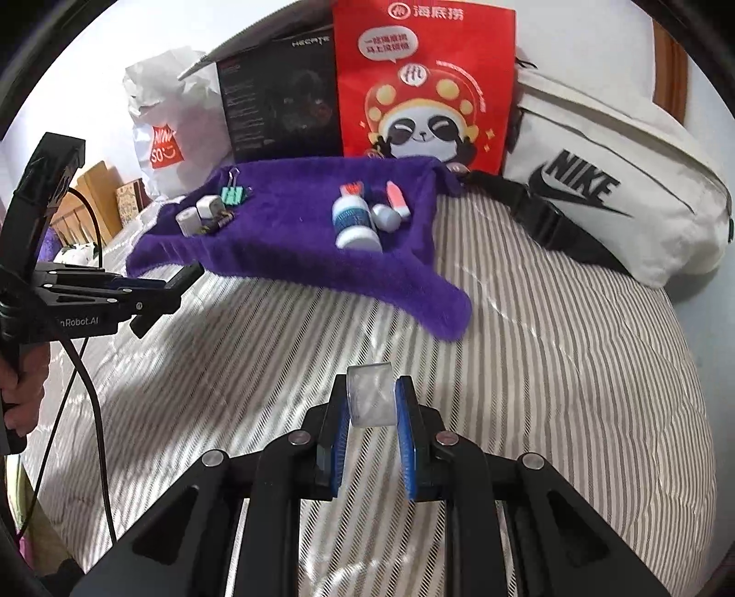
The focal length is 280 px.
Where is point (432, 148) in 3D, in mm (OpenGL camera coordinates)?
(79, 221, -329)

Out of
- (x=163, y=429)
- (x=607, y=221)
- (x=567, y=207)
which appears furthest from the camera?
(x=567, y=207)

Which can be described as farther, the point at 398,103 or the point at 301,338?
the point at 398,103

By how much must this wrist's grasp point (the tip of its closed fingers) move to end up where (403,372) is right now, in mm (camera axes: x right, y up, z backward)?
(17, -2, -46)

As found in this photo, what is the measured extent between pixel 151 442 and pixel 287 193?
1.088 feet

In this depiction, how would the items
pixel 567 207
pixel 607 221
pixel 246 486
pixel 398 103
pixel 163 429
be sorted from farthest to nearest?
pixel 398 103
pixel 567 207
pixel 607 221
pixel 163 429
pixel 246 486

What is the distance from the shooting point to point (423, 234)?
21.5 centimetres

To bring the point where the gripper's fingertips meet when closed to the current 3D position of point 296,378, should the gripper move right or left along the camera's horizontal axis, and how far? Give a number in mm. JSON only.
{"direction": "left", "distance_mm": 51}

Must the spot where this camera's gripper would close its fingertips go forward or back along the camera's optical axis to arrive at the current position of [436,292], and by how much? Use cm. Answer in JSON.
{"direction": "forward", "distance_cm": 5.4}

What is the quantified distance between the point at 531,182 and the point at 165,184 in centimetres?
60.9

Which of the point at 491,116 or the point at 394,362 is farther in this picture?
the point at 491,116

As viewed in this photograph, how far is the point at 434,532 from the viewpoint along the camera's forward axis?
0.362 feet

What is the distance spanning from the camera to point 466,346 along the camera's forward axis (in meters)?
0.186

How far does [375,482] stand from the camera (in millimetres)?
131

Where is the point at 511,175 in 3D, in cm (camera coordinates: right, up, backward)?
(18.9, 18.7, -32.2)

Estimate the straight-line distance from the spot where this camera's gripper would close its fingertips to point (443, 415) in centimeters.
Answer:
5.4

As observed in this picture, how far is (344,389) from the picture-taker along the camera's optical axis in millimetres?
109

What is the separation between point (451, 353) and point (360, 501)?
0.361ft

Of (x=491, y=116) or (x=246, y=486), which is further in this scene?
(x=491, y=116)

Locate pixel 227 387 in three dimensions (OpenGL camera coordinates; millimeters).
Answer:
(-100, -52, -171)

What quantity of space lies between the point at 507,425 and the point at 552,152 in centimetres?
30.9

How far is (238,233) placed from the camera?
0.951ft

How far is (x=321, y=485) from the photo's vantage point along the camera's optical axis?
0.066 m

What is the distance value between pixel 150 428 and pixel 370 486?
161mm

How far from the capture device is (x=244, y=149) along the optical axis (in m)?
0.393

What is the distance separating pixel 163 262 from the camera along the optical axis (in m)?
0.267

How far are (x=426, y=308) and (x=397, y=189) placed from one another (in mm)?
190
